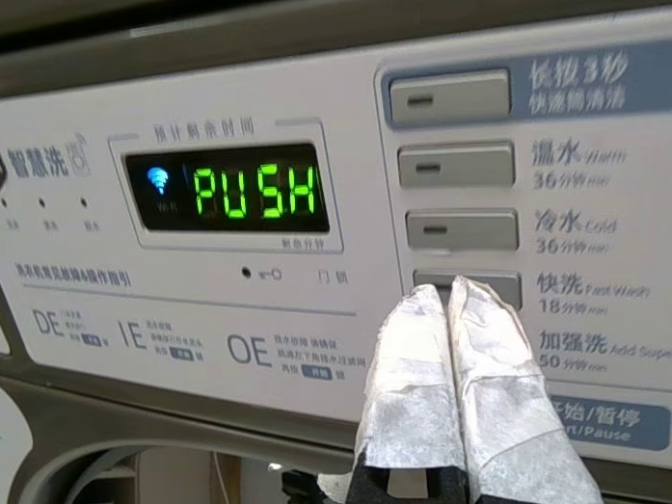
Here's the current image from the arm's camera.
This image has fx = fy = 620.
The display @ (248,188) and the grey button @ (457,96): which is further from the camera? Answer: The display
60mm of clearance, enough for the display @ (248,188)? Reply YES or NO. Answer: YES
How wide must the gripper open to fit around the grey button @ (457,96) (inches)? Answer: Around 0.4in
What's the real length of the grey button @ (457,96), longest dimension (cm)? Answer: Around 3.0cm
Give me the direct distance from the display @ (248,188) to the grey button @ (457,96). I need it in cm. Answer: Around 7.5cm
